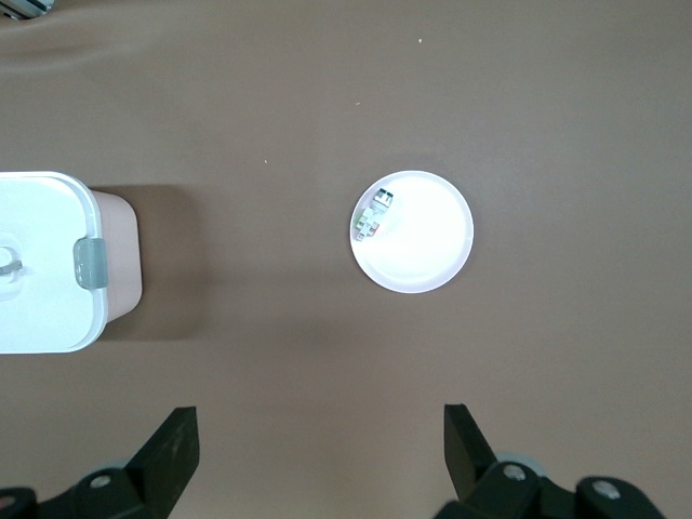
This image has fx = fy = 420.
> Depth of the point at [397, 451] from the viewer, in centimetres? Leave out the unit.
68.2
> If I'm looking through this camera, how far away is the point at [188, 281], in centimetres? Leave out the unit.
68.9
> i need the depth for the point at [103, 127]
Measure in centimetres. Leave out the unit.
67.9
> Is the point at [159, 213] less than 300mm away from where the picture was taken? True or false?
False.
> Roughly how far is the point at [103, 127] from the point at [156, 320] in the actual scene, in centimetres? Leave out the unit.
33.0
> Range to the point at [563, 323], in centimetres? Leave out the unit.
63.8
